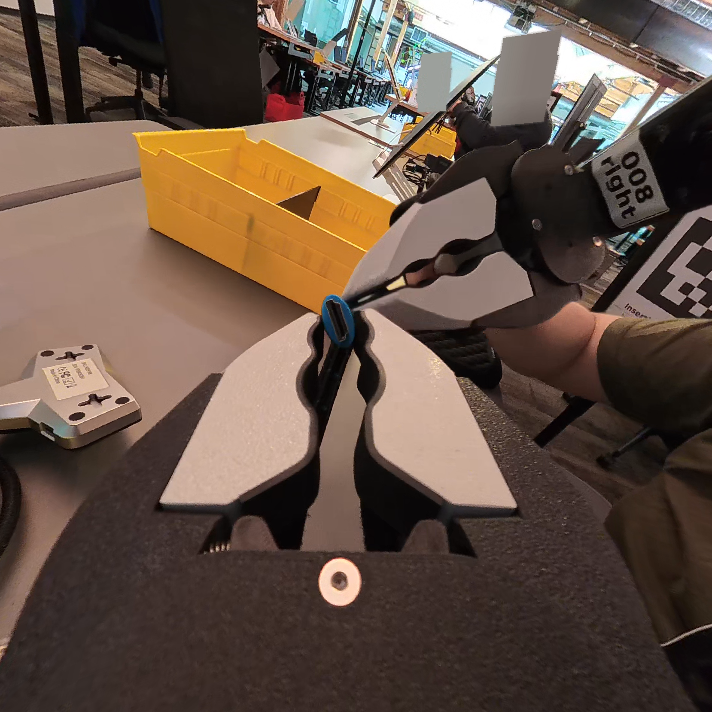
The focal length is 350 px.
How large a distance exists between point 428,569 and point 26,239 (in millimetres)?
447

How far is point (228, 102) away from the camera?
49.46 inches

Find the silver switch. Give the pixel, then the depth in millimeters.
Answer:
(65, 396), 194 millimeters

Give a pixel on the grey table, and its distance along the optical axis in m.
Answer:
(65, 275), 0.303 m

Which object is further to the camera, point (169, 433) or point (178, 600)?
point (169, 433)

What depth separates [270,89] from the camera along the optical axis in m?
4.71

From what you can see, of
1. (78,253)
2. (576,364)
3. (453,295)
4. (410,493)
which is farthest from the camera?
(576,364)

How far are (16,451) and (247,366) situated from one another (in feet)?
0.67

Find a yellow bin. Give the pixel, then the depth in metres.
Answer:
(244,213), 0.351 metres

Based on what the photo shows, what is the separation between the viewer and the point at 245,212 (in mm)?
350

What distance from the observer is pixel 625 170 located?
0.17 m

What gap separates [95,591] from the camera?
0.169 ft

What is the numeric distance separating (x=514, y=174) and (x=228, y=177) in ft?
1.55

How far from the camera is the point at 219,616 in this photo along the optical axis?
0.155 feet

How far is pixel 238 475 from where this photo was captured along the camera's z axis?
0.07 m

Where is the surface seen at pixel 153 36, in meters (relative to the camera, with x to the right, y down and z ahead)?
(-1.435, -2.258, 2.260)

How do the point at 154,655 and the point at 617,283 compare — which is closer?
the point at 154,655

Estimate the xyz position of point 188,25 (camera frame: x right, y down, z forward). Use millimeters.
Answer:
(-548, -1076, 1046)

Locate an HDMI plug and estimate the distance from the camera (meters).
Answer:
(336, 324), 0.115 meters

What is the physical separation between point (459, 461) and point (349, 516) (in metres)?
0.20

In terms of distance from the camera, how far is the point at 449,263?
0.646 ft
